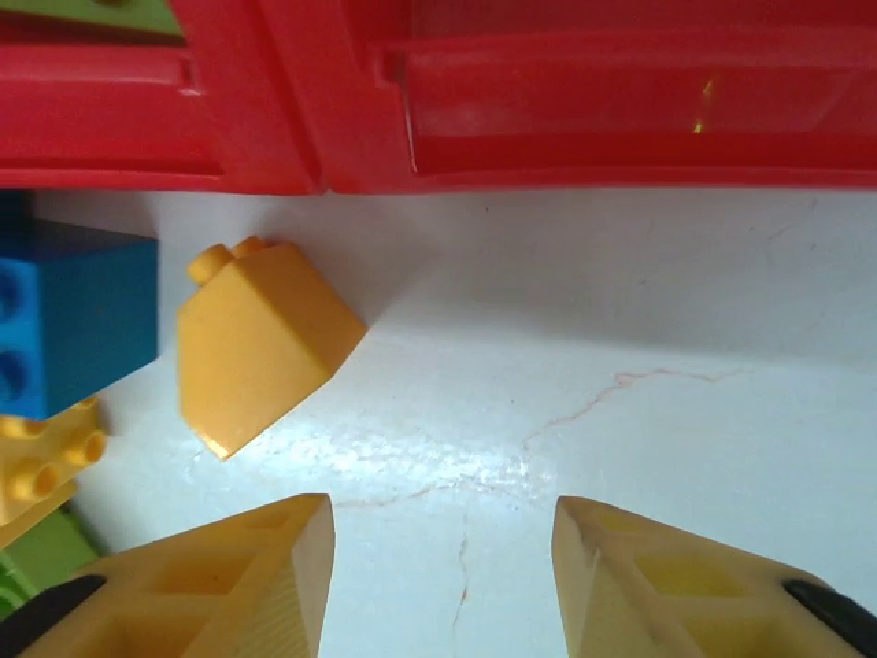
Looking at this photo, which direction (right or left) should the gripper shift to avoid the blue brick at pixel (77, 287)?

Right.

Would the lime green lego at pixel (162, 23) have to move left to line up with the gripper?

No.

Tell me whether the lime green lego at pixel (162, 23) needs to go down or up in the image to reach the blue brick at pixel (77, 287).

Down.

Will the fingertips go beyond the blue brick at pixel (77, 287) if the gripper is pushed forward 7 cm?

Yes.

